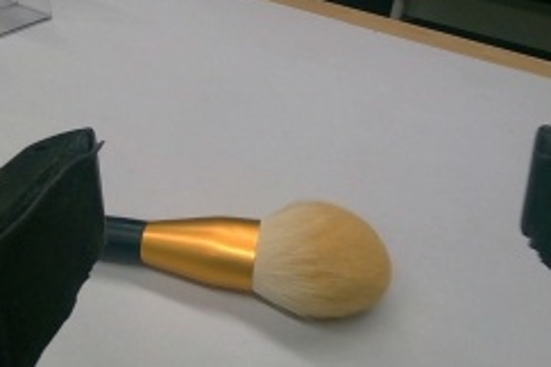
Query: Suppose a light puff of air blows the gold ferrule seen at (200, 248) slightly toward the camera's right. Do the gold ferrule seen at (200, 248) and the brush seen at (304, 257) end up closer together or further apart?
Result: closer together
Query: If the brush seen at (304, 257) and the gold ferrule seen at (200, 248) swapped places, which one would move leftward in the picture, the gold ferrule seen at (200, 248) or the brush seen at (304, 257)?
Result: the brush
